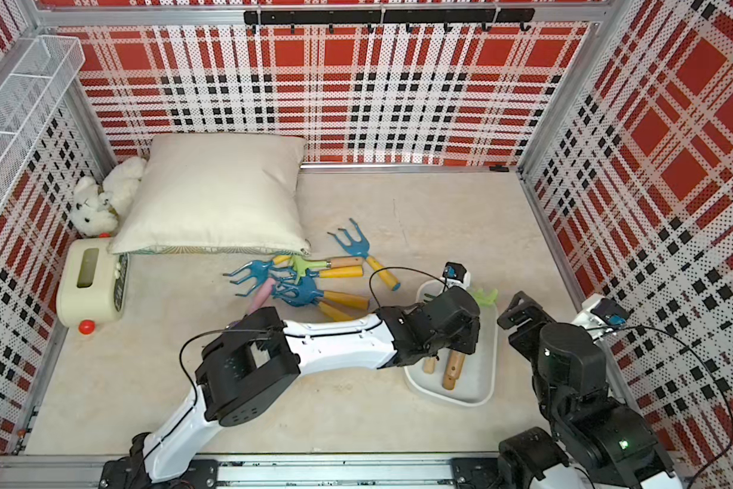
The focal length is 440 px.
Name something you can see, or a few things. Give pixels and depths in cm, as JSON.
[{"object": "cream pillow", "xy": [216, 193], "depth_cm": 102.0}, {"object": "cream retro radio clock", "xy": [92, 281], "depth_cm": 89.9}, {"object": "white plush toy", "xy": [97, 204], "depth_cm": 105.3}]
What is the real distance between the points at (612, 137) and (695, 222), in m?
0.266
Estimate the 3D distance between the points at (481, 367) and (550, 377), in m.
0.348
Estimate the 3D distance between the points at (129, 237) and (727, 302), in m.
1.073
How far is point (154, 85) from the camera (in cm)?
107.9
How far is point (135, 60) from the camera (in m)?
1.022
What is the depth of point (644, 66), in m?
0.853
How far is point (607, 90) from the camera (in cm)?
95.6
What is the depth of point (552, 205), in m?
1.169
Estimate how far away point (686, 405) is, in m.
0.766
